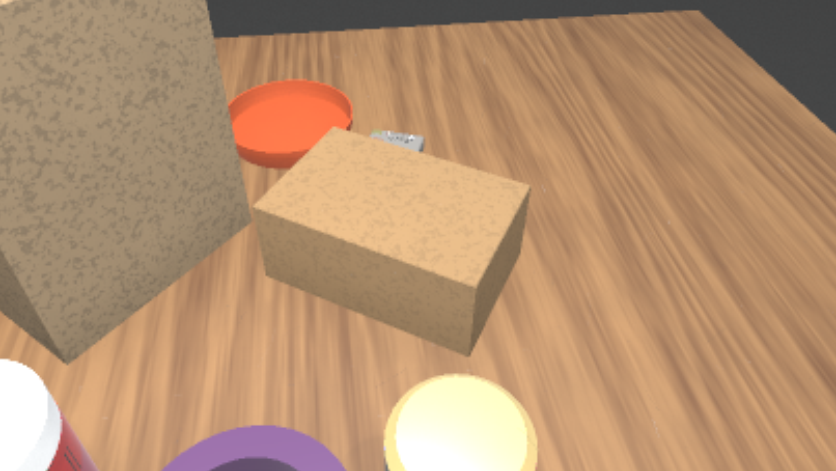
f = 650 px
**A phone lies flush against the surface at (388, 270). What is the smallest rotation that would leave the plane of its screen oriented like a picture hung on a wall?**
0 deg

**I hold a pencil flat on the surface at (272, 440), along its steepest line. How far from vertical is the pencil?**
90 deg

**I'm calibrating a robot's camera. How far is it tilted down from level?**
45 deg

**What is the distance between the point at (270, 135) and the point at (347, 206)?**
19 cm

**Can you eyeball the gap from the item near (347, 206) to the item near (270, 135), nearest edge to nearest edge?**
4 cm

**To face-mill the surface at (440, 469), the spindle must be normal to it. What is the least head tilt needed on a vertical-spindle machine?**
0 deg

